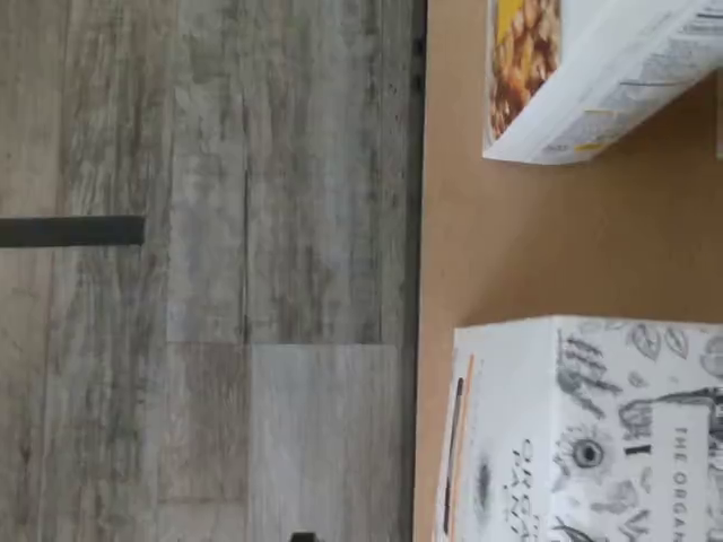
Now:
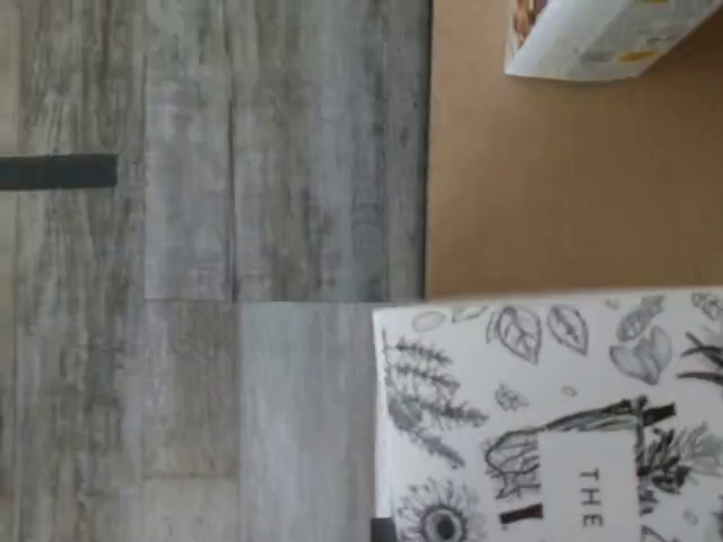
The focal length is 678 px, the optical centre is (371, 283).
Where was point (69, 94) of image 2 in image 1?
[103, 164]
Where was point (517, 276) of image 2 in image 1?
[495, 319]
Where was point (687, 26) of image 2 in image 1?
[625, 128]
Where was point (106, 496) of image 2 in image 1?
[124, 520]
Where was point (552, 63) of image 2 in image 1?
[522, 151]
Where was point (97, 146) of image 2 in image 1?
[127, 209]
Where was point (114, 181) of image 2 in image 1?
[142, 239]
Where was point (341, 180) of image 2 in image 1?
[340, 239]
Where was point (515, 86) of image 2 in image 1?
[491, 167]
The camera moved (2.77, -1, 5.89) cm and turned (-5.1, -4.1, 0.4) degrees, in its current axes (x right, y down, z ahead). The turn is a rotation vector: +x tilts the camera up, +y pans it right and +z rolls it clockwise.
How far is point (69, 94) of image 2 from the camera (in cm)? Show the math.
Match in image 1: (103, 164)
Lens distortion: small
With the camera's turn undone = (103, 164) rotated by (5.1, 4.1, -0.4) degrees = (152, 106)
Shift in x = 152 − 69 = 83 px
Pixels from centre = 152 − 371 = -219 px
Depth = (focal length × move right − pixels from centre × move ahead) / shift = (678 × 2.77 − (-219) × 5.89) / 83 = (1878.06 − (-1289.91)) / 83 = 3167.97 / 83 = 38.2 cm
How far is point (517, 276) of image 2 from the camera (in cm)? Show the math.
Match in image 1: (495, 319)
Lens distortion: small
With the camera's turn undone = (495, 319) rotated by (5.1, 4.1, -0.4) degrees = (546, 258)
Shift in x = 546 − 517 = 29 px
Pixels from centre = 546 − 371 = 175 px
Depth = (focal length × move right − pixels from centre × move ahead) / shift = (678 × 2.77 − 175 × 5.89) / 29 = (1878.06 − 1030.75) / 29 = 847.31 / 29 = 29.2 cm
